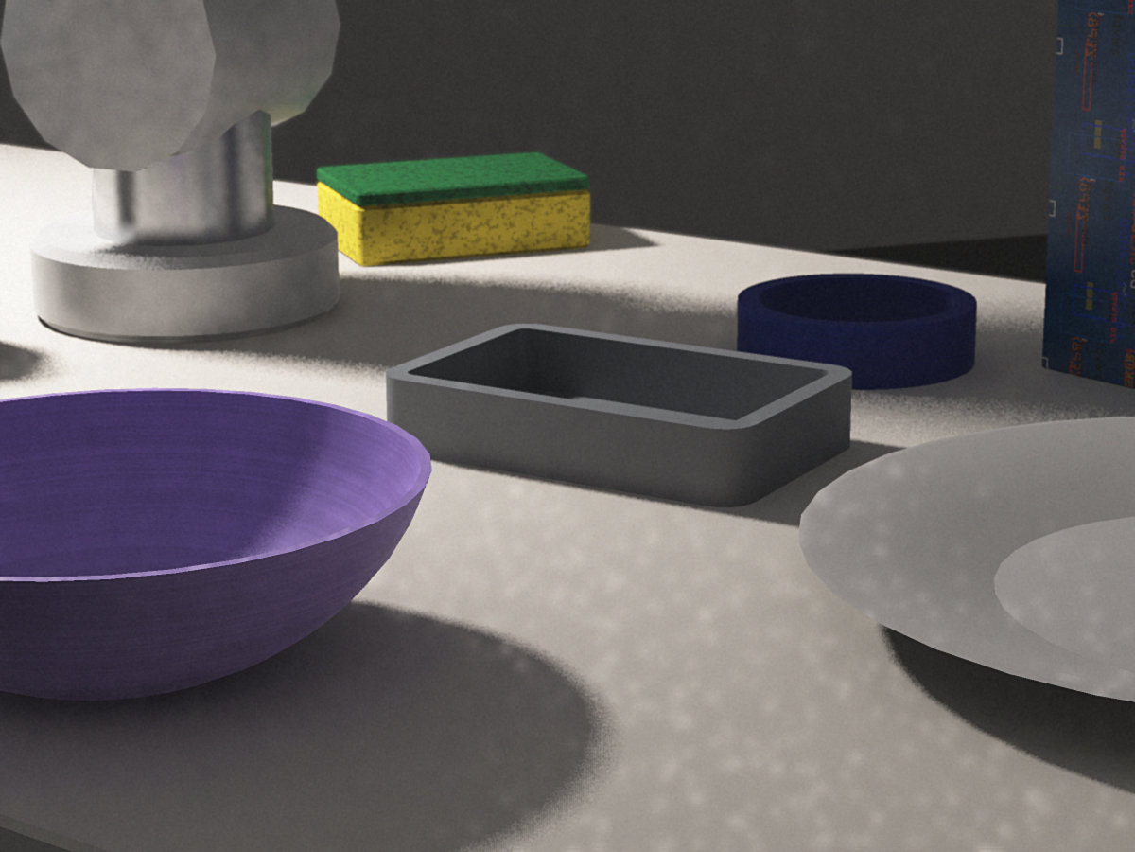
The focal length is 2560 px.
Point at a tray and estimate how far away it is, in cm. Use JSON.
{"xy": [620, 434], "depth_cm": 82.9}
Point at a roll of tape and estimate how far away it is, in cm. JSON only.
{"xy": [863, 343], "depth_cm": 94.9}
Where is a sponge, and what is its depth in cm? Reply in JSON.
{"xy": [455, 207], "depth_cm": 117.1}
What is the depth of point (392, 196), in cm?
116.0
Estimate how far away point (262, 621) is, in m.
0.634
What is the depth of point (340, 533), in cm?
63.6
